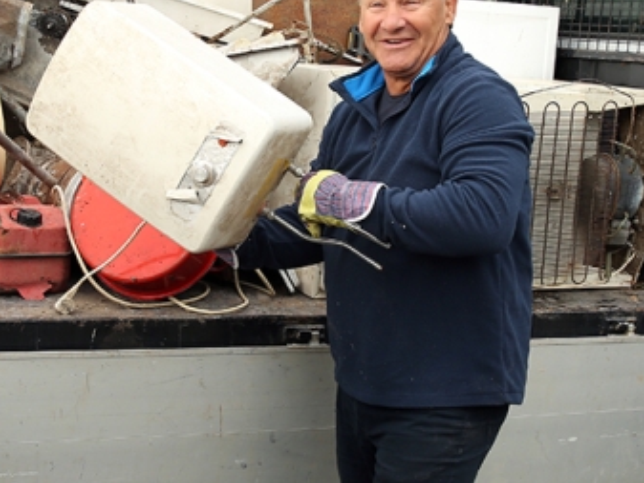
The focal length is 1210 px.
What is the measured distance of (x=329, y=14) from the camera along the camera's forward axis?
12.9ft

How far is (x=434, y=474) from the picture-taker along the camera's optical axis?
2482mm

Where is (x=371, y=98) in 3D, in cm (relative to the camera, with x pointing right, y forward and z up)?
(11, 261, 31)

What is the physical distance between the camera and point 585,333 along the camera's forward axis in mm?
3214

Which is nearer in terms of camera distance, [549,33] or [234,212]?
[234,212]

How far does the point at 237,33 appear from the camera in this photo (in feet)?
12.6

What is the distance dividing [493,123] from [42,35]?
184 centimetres

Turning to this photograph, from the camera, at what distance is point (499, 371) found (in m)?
2.48

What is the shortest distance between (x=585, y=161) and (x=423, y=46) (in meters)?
1.11

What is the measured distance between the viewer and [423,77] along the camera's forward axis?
96.8 inches

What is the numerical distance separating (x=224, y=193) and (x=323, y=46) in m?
1.49

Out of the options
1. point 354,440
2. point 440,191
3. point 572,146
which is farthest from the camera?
point 572,146

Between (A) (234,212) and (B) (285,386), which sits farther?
(B) (285,386)

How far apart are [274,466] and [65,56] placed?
1.10m

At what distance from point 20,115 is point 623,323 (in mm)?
1763

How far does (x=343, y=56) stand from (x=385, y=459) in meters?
1.59

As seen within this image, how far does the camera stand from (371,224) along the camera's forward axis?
7.48 feet

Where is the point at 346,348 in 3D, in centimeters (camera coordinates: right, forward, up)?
(5, 260, -23)

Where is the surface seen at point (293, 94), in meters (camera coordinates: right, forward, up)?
(-0.08, 3.42, 0.41)

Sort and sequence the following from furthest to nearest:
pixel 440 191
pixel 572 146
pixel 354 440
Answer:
pixel 572 146 → pixel 354 440 → pixel 440 191

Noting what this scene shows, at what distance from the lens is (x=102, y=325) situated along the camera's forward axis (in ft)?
8.98

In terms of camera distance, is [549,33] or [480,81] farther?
[549,33]

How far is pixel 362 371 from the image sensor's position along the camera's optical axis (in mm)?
2537
